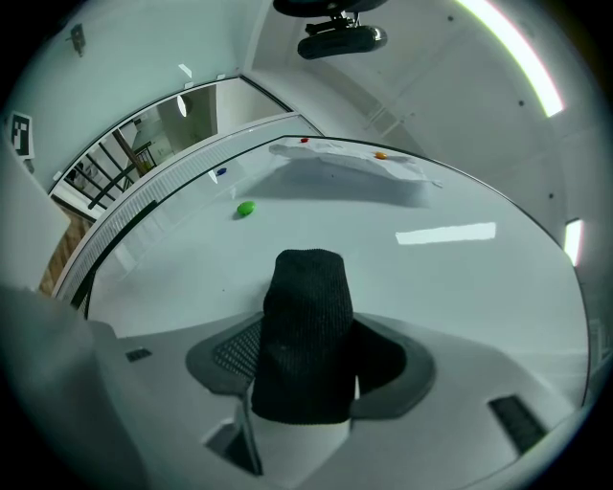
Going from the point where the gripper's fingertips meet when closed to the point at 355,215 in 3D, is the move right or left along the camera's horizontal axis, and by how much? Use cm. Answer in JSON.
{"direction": "right", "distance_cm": 6.0}

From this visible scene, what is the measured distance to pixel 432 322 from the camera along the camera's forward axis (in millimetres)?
73

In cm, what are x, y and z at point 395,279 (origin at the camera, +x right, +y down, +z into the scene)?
(6.7, 2.8, 9.9)

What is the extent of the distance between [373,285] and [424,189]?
0.585ft

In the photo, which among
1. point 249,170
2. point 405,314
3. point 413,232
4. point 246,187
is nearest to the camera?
point 405,314

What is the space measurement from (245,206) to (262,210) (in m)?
0.026

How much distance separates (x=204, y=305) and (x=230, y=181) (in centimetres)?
27.3

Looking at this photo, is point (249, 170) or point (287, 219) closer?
point (287, 219)

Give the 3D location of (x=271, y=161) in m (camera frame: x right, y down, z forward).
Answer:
(-0.089, -0.204, 0.325)

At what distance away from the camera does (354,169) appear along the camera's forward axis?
0.225m

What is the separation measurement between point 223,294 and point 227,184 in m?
0.257

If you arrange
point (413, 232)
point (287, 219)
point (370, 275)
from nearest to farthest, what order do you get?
point (370, 275) < point (413, 232) < point (287, 219)

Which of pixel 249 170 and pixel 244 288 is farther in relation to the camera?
pixel 249 170

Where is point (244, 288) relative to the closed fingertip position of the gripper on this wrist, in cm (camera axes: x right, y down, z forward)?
(-4.5, -1.5, 0.6)

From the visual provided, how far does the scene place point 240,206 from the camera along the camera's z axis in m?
0.186

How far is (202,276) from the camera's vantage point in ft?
0.413

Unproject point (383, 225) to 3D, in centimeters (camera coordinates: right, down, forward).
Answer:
(7.8, -1.8, 13.7)

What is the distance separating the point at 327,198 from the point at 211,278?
160mm

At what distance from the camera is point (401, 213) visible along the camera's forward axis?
0.144 m

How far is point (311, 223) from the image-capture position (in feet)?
0.500

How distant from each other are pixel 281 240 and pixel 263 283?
4.7cm

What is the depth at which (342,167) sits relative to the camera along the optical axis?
0.778 ft

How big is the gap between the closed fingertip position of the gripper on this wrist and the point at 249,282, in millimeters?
47

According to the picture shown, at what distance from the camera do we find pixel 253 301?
10.3 centimetres

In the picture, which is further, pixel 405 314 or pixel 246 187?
pixel 246 187

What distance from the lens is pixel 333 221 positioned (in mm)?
149

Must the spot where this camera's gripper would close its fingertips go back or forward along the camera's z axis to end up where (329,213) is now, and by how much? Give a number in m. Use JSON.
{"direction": "forward", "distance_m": 0.052}
